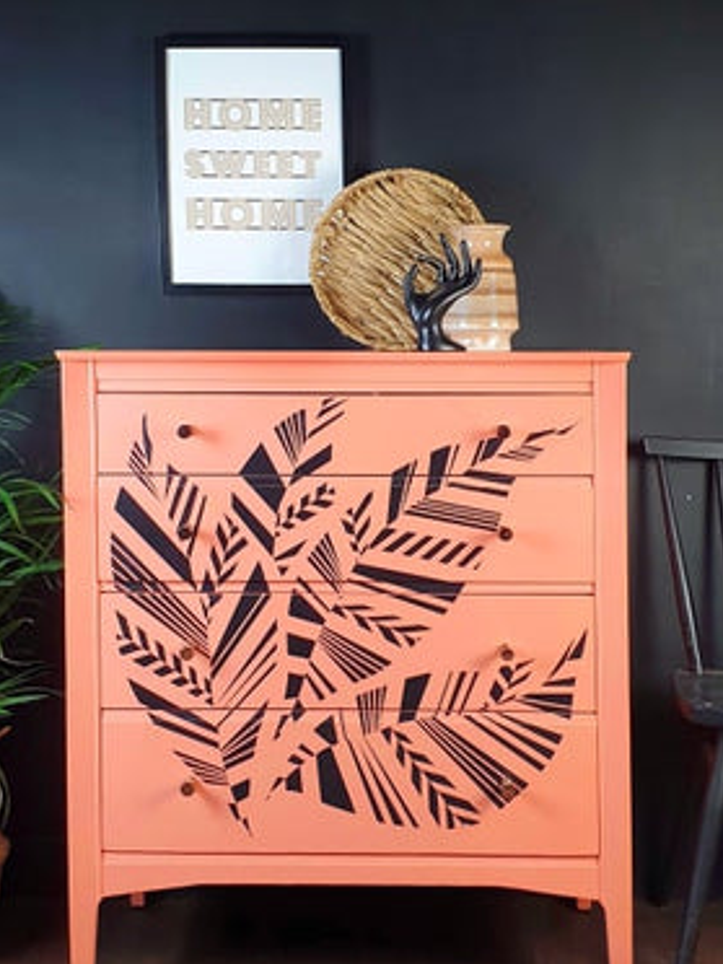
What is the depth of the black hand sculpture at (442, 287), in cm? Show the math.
Edge pixels: (447, 238), (422, 352)
True size ≈ 20.1 cm
Size in pixels = √((447 − 422)² + (352 − 238)²) = 117 px
Focal length ≈ 1170 px
Depth = focal length × true size ÷ size in pixels = 1170 × 20.1 ÷ 117 = 201.0 cm
